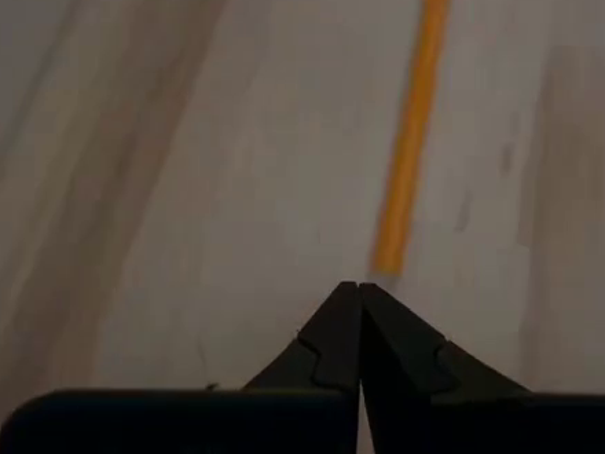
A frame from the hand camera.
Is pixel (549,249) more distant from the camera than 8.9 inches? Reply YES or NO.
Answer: NO
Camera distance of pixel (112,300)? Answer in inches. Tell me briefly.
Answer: Somewhere near 4.9 inches.
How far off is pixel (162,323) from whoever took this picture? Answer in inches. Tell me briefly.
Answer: It's roughly 4.8 inches from the lens.
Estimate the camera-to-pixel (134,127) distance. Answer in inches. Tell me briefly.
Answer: Pixel (134,127) sits about 5.4 inches away.
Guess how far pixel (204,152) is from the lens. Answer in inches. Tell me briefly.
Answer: 5.3 inches, roughly.
